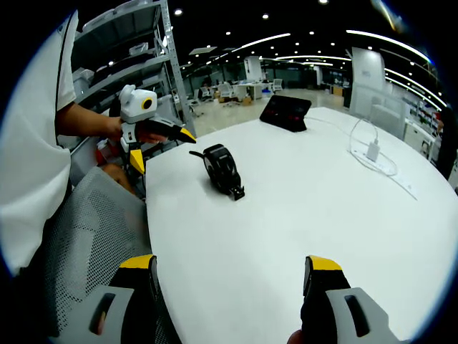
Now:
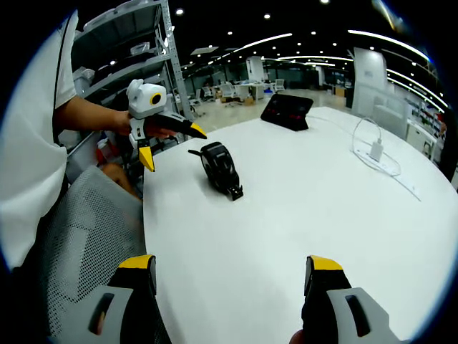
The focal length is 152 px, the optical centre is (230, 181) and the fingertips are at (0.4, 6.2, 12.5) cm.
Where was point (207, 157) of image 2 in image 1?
[210, 159]
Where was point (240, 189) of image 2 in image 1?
[242, 189]
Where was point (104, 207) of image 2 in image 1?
[108, 208]
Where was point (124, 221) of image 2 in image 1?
[126, 222]
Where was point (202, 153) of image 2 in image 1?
[205, 154]
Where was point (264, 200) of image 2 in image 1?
[264, 200]
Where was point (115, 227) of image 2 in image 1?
[119, 228]
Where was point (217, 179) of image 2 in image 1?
[219, 180]
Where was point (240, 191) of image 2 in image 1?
[242, 192]
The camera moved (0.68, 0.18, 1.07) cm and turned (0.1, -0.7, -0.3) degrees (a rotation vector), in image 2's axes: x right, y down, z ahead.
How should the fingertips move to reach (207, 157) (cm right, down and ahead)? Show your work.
Match in image 1: (210, 159)
Lens distortion: small
Corrected for the turn = (210, 159) rotated by (-0.1, 0.7, 0.3) degrees = (212, 159)
Disparity in x = 212 - 207 = 5 px, too small to triangulate
Estimated depth ≈ 27.0 cm
Right of the camera ≈ -4.2 cm
Down from the camera ≈ -4.4 cm
Offset = (right, down, depth) - fingertips = (-4.2, -4.4, 27.0) - (0.4, 6.2, 12.5) = (-4.6, -10.6, 14.5) cm
Between the fingers? no
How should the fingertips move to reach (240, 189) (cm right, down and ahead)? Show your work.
Match in image 1: (242, 189)
Lens distortion: small
Corrected for the turn = (242, 189) rotated by (-0.1, 0.7, 0.3) degrees = (244, 189)
Disparity in x = 244 - 240 = 4 px, too small to triangulate
Estimated depth ≈ 27.7 cm
Right of the camera ≈ 1.8 cm
Down from the camera ≈ 1.3 cm
Offset = (right, down, depth) - fingertips = (1.8, 1.3, 27.7) - (0.4, 6.2, 12.5) = (1.4, -4.9, 15.2) cm
Between the fingers? no
